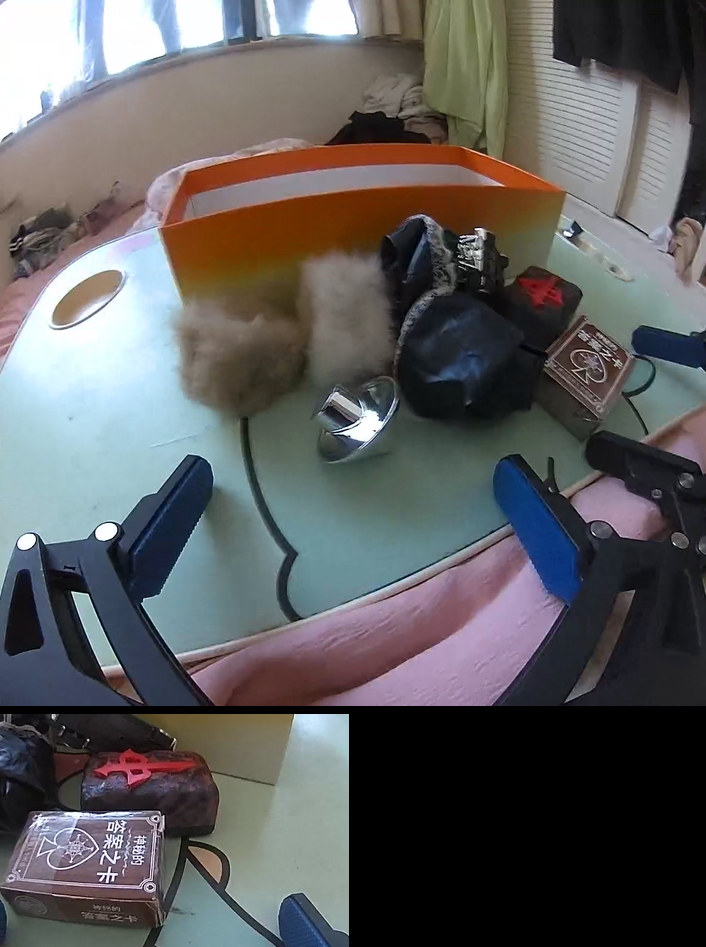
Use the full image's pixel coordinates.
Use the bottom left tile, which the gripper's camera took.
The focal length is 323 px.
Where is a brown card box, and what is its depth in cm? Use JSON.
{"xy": [91, 868], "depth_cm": 12.0}
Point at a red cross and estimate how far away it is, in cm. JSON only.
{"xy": [132, 768], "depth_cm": 16.1}
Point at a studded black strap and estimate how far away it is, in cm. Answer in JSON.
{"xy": [101, 724], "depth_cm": 17.3}
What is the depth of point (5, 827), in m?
0.155
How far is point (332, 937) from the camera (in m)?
0.078
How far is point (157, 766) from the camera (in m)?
0.161
